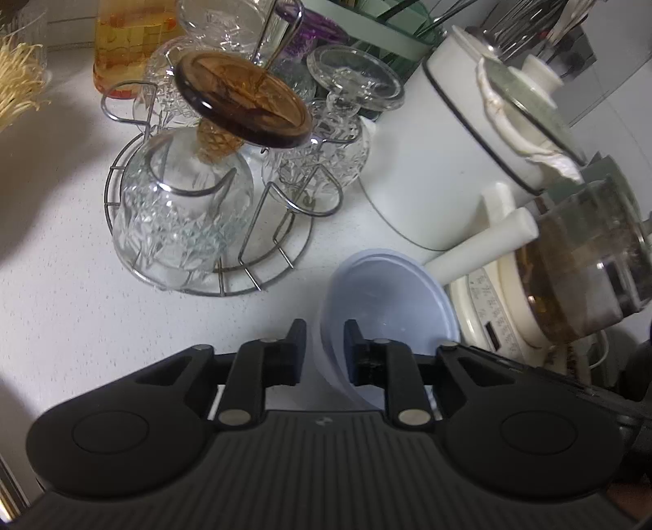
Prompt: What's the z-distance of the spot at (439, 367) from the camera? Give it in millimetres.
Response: 94 millimetres

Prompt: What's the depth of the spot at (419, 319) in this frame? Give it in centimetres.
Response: 21.2 centimetres

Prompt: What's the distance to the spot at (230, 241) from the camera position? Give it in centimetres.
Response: 14.5 centimetres

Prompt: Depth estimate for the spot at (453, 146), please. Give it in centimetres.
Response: 21.0 centimetres

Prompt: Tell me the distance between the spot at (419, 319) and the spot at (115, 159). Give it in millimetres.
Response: 264 millimetres

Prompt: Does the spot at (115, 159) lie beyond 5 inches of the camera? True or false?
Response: True

